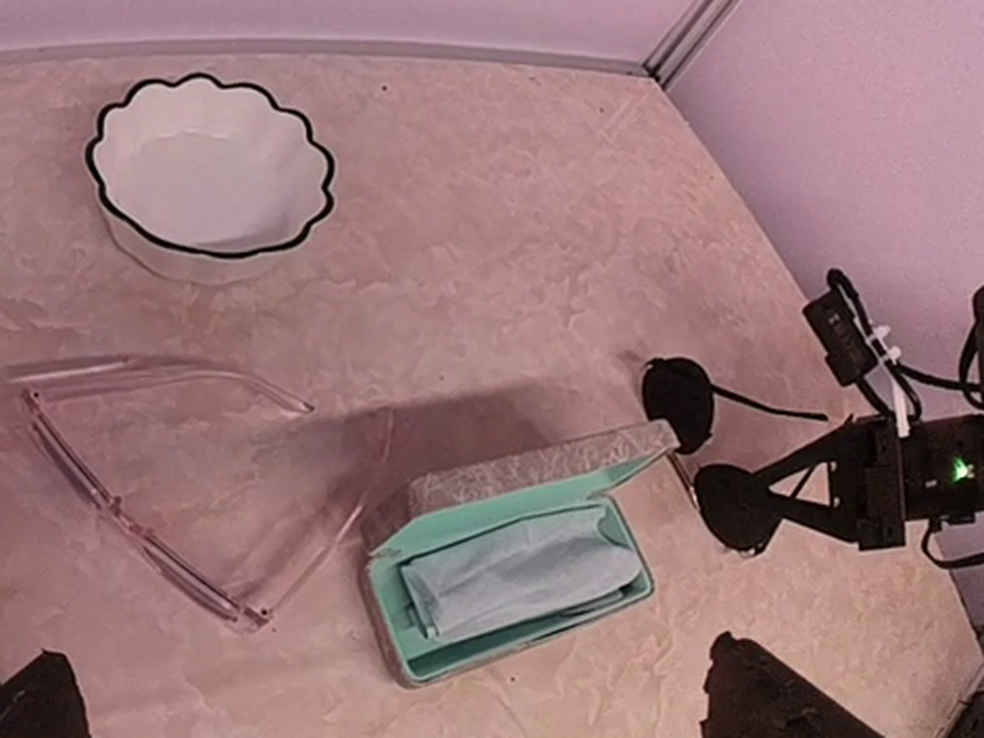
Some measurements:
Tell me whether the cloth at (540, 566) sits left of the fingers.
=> No.
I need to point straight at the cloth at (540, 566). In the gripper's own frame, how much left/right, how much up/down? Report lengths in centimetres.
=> Go 7.7 cm right and 17.6 cm down.
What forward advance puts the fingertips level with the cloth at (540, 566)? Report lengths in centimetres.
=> 20.5 cm from the fingertips.
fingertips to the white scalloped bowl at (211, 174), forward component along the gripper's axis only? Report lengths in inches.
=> About 14.5 in along the axis.
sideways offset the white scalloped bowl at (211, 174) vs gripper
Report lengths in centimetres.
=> Just about 10.7 cm left.
